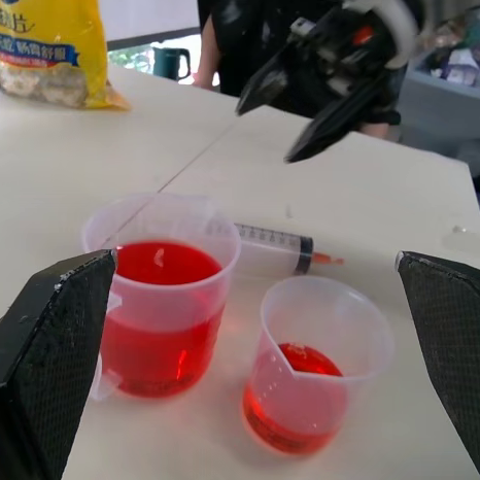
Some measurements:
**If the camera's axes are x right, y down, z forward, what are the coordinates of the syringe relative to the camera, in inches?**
(2.0, 0.6, 14.6)

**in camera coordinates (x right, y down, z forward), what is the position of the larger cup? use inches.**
(2.9, 2.8, 10.7)

